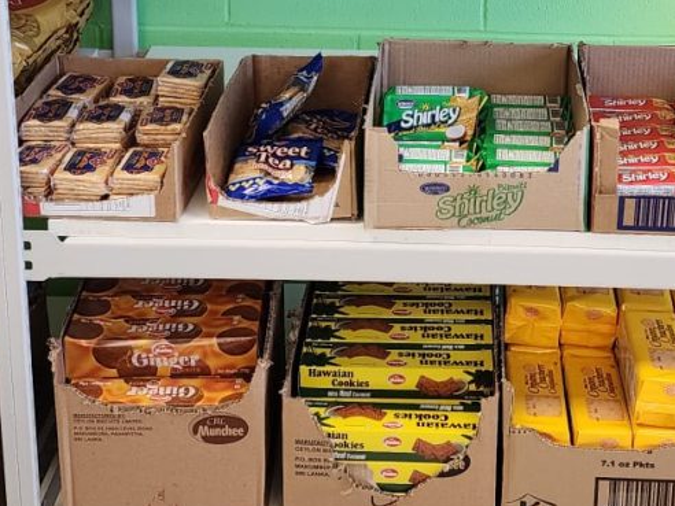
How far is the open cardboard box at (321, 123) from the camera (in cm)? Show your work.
Edges: (204, 138), (362, 138)
Real span: about 24.8 cm
Span in pixels = 362 - 204 = 158 px
Focal length: about 1550 px
Depth = focal length * real span / span in pixels = 1550 * 24.8 / 158 = 243.3 cm
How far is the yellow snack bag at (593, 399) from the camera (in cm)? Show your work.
Edges: (589, 349), (603, 449)
Real span: about 15.5 cm
Span in pixels = sqrt((603 - 589)^2 + (449 - 349)^2) = 101 px
Depth = focal length * real span / span in pixels = 1550 * 15.5 / 101 = 237.9 cm
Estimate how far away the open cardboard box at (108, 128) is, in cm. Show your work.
Edges: (18, 137), (202, 137)
Real span: about 26.8 cm
Span in pixels = 202 - 18 = 184 px
Depth = focal length * real span / span in pixels = 1550 * 26.8 / 184 = 225.8 cm
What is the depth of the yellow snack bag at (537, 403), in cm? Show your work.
Edges: (531, 349), (542, 439)
Real span: about 14.1 cm
Span in pixels = sqrt((542 - 531)^2 + (439 - 349)^2) = 91 px
Depth = focal length * real span / span in pixels = 1550 * 14.1 / 91 = 240.2 cm
